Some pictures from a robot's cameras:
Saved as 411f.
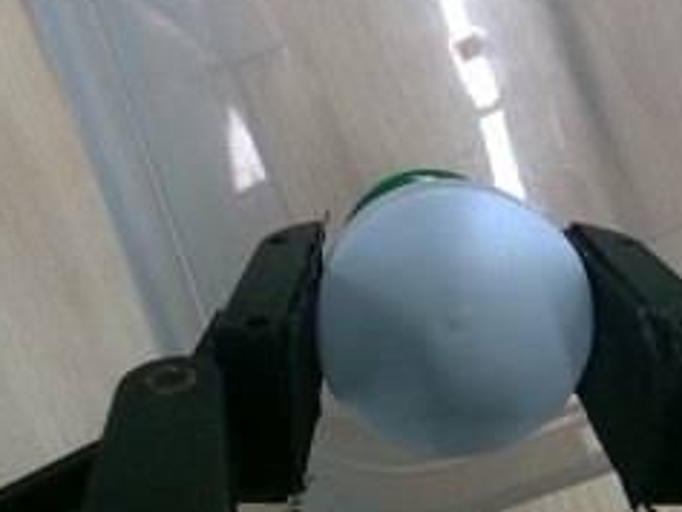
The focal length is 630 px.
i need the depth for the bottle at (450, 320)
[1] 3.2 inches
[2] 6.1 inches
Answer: 1
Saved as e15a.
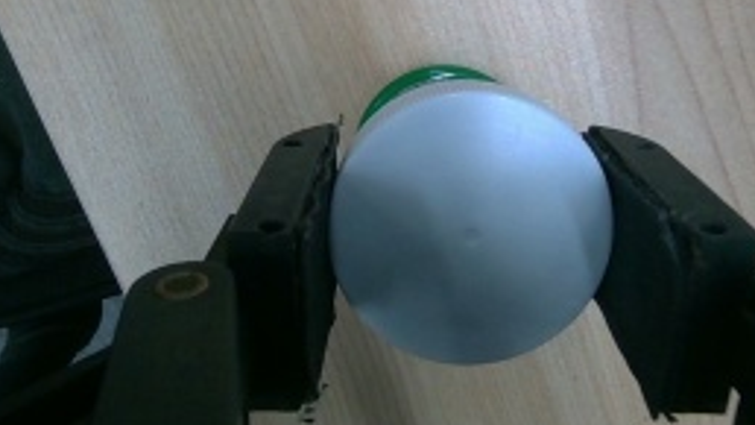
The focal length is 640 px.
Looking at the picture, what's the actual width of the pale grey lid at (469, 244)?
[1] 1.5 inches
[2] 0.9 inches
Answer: 1
